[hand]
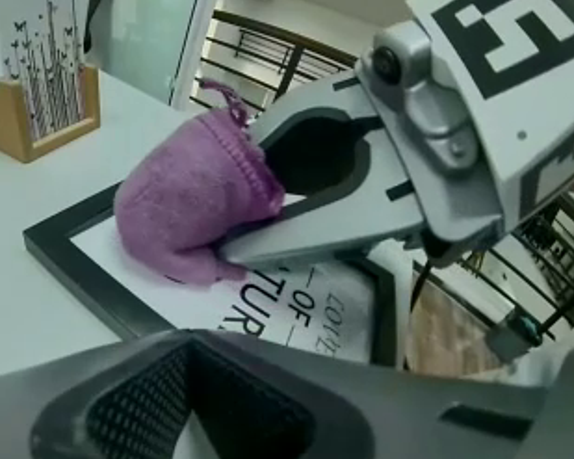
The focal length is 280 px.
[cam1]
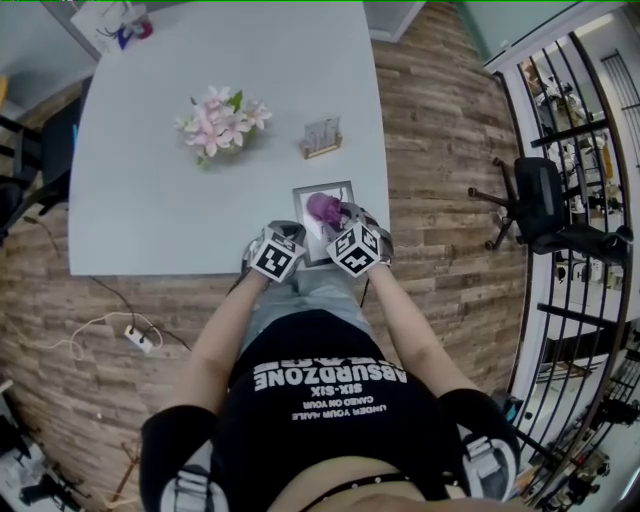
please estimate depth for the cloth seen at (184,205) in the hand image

Maybe 4.4 inches.

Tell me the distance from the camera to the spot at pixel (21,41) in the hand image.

It's roughly 4.2 inches from the lens.

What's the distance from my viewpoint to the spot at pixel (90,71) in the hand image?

The depth is 7.2 inches.

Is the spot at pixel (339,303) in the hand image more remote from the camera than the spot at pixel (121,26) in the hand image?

No.

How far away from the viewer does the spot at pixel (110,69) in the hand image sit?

I'd say 81.1 inches.

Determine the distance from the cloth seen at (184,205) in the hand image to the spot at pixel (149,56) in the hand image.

~100.2 inches

